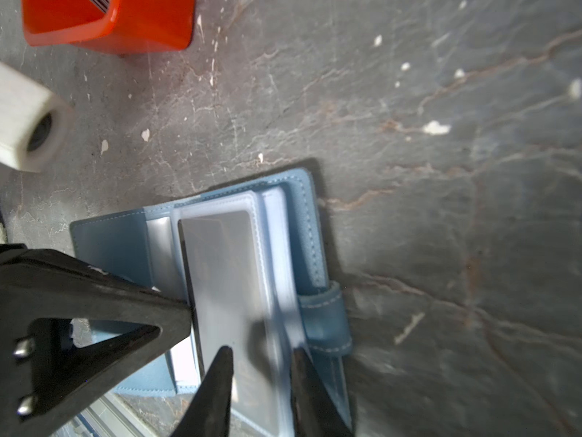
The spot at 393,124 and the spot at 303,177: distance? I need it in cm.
3.3 cm

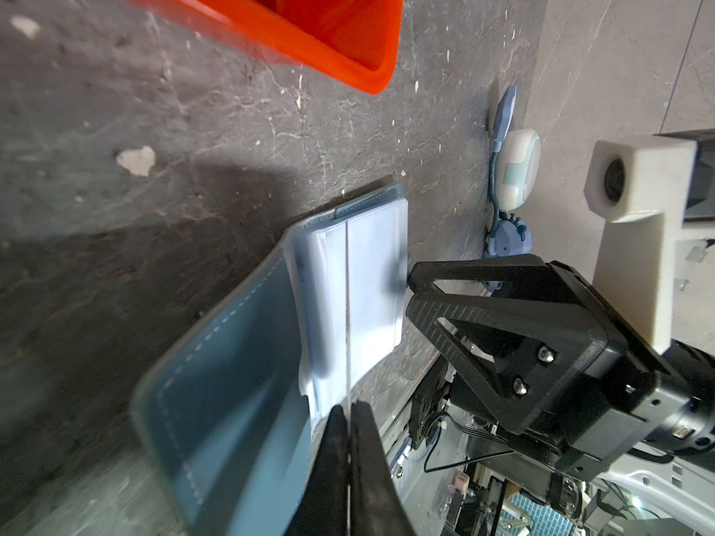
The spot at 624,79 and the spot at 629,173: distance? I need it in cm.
50.0 cm

